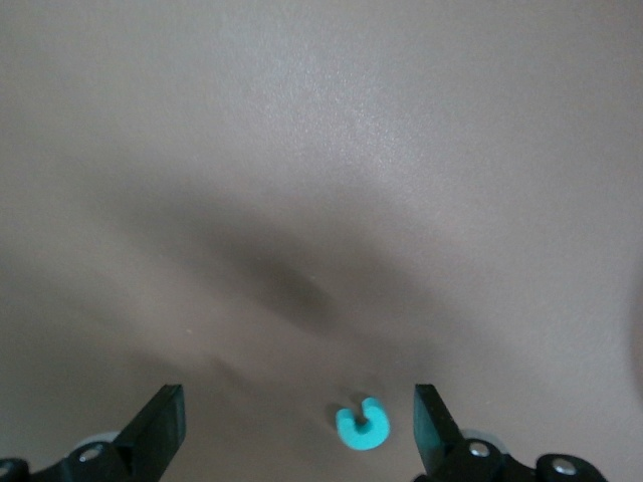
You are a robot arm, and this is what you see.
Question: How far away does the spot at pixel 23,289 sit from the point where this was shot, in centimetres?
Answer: about 18.4 cm

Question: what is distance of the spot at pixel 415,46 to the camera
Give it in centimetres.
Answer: about 16.4 cm

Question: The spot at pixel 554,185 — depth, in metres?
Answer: about 0.174 m

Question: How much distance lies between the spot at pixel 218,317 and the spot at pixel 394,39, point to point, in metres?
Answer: about 0.148 m

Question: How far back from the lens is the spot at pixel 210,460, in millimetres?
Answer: about 200 mm

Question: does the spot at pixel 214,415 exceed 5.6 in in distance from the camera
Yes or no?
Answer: yes

